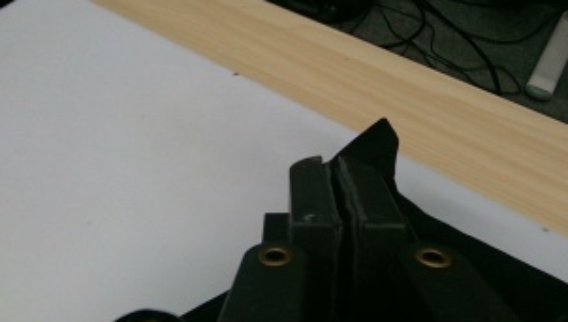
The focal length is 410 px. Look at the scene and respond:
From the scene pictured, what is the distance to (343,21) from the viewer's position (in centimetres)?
134.7

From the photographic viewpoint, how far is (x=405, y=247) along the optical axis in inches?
2.79

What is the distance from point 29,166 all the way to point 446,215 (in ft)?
0.768

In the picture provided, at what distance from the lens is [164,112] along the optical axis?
0.257m

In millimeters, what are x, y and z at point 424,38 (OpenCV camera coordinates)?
(443, -386, 1281)

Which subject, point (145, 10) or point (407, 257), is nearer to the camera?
point (407, 257)

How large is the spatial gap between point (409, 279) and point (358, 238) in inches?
0.53

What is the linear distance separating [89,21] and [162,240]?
7.86 inches

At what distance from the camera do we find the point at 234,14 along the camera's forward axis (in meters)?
0.345

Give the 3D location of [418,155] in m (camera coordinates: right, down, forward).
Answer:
(0.084, -0.004, 0.255)

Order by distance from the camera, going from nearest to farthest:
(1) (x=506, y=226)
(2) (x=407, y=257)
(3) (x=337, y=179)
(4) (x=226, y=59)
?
(2) (x=407, y=257) < (3) (x=337, y=179) < (1) (x=506, y=226) < (4) (x=226, y=59)

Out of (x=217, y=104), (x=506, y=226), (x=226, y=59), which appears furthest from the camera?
(x=226, y=59)

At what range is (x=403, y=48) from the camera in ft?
4.149

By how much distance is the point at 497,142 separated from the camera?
25.8 cm

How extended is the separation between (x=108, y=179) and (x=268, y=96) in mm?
106

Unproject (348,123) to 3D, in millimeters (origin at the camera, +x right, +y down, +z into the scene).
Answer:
(43, -25, 273)

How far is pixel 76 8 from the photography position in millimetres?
322

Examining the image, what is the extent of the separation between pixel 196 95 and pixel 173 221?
0.089 metres

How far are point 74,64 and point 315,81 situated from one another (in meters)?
0.169

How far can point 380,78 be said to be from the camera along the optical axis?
0.295m

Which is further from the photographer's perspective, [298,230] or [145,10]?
[145,10]

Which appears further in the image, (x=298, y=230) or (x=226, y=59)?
(x=226, y=59)

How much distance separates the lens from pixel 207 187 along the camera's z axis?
0.735 ft
